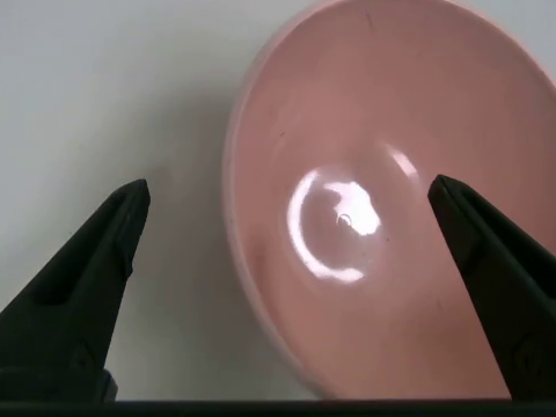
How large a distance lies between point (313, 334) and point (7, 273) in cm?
13.0

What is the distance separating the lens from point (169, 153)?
0.184 meters

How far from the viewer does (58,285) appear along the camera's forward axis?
0.085m

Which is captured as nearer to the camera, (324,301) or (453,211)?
(453,211)

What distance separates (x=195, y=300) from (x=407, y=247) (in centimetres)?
10.8

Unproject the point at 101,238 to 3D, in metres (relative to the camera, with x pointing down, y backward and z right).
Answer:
(0.008, -0.100, -0.048)

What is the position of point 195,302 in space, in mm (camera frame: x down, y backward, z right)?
(44, -174, -39)

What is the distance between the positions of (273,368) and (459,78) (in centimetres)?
15.6

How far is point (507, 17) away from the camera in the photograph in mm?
282

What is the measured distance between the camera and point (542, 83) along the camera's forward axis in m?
0.151

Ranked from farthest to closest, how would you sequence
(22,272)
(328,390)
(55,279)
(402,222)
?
(402,222) → (22,272) → (328,390) → (55,279)

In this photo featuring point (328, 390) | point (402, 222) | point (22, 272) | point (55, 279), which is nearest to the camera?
point (55, 279)

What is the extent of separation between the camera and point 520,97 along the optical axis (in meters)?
0.158

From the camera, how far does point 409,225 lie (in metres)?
0.194

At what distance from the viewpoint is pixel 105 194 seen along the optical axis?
0.562 ft

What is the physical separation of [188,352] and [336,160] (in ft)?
0.377

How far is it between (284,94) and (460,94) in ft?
0.259

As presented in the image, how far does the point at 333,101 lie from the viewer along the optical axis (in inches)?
6.87

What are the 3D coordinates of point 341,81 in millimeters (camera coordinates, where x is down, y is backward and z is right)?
(-56, -169, 28)

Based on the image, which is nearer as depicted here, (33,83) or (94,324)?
(94,324)

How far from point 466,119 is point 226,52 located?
125 mm

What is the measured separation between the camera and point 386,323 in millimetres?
174

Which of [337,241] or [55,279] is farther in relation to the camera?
[337,241]
